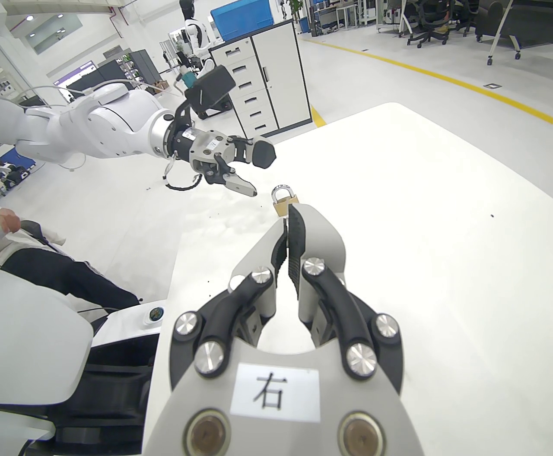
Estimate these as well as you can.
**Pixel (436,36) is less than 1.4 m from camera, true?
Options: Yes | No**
No

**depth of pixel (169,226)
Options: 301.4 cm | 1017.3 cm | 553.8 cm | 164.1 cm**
164.1 cm

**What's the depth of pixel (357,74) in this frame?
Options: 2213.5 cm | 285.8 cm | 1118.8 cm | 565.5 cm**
285.8 cm

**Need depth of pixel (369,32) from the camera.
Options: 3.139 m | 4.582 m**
4.582 m

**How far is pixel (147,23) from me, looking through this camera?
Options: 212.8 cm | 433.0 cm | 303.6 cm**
433.0 cm

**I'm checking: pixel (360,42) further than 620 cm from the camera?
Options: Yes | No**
No

